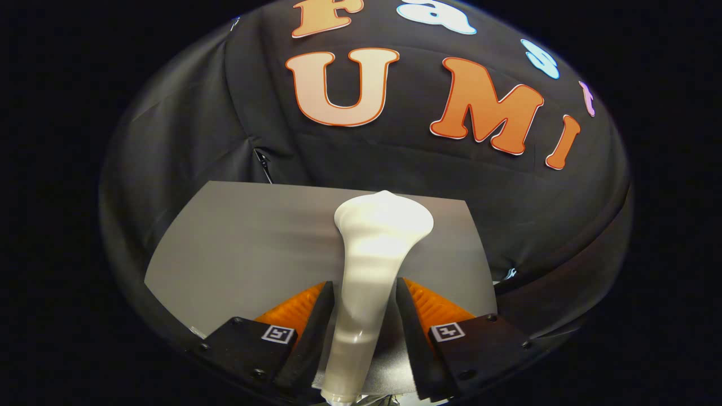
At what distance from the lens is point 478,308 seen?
0.490ft

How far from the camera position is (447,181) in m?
0.676

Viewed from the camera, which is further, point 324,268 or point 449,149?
point 449,149

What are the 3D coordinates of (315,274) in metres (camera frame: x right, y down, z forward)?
(-0.053, 0.082, 0.173)

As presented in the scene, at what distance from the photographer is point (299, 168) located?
0.815 metres

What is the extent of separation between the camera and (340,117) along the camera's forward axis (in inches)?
22.69

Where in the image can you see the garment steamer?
(372, 265)

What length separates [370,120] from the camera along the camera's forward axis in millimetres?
566

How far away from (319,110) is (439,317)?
715 millimetres

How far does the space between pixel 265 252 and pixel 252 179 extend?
750 millimetres

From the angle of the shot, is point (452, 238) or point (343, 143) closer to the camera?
point (452, 238)

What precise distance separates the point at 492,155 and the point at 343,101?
58.1 cm

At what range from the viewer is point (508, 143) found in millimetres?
463

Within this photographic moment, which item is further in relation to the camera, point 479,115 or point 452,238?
point 479,115

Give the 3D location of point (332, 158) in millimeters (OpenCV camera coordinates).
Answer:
(-142, -234, 732)

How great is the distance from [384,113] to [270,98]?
471 mm

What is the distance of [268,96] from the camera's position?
510mm

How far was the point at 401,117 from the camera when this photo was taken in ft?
1.738
